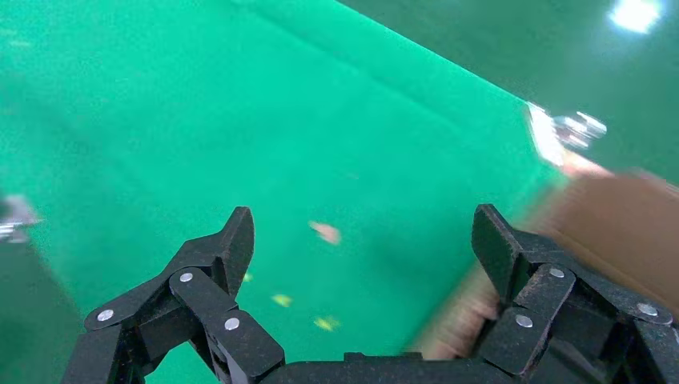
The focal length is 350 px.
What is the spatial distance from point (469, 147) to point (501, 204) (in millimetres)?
77

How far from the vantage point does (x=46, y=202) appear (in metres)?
0.535

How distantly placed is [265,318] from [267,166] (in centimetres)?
19.6

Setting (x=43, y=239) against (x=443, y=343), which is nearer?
(x=443, y=343)

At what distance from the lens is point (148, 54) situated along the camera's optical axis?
1.862ft

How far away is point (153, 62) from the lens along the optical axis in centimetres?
56.1

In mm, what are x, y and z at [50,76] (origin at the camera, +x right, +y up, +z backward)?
(-509, 209, -603)

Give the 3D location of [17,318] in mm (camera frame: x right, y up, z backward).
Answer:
(-482, -182, -515)

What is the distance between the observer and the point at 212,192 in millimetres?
481

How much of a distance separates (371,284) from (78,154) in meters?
0.496

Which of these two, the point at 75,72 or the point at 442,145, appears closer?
the point at 442,145

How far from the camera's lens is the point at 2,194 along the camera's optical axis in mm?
557

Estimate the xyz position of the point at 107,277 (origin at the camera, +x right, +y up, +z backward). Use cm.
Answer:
(-33.0, -11.5, -48.8)

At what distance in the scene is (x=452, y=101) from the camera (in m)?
0.442

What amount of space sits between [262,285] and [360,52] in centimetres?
33.8

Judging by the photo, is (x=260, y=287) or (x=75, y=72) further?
(x=75, y=72)

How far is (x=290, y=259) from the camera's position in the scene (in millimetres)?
435

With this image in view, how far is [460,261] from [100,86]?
617mm

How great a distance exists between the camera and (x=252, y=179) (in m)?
0.472

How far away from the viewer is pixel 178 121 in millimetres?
522

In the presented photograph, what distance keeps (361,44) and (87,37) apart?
49.5 cm
